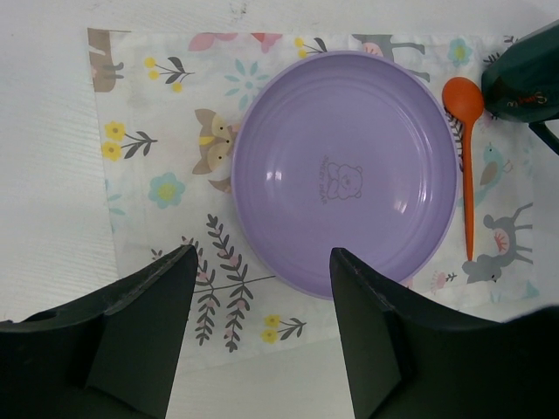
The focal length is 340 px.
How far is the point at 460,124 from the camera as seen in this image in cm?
31.8

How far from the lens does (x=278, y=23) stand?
0.892 feet

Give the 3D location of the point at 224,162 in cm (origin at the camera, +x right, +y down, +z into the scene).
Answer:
(-3.9, -4.1, 26.7)

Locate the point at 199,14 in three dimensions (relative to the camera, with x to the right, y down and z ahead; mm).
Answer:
(-57, -152, 256)

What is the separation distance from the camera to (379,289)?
95mm

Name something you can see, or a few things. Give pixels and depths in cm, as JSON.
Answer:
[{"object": "white rectangular placemat", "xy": [148, 166], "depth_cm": 25.3}, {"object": "round purple plastic plate", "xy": [343, 170], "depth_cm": 29.1}]

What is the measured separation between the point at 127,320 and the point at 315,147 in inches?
8.96

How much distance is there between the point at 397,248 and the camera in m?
0.304

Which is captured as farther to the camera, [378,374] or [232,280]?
[232,280]

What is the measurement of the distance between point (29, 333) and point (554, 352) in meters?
0.067

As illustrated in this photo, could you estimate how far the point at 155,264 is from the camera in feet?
0.388

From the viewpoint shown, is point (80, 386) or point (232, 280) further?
point (232, 280)

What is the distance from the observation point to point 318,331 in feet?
0.972

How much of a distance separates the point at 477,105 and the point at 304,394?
0.306 meters

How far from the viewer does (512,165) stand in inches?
13.37

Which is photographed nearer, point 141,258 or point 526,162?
point 141,258

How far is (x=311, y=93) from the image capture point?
27.6 centimetres

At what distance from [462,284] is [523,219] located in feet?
0.320
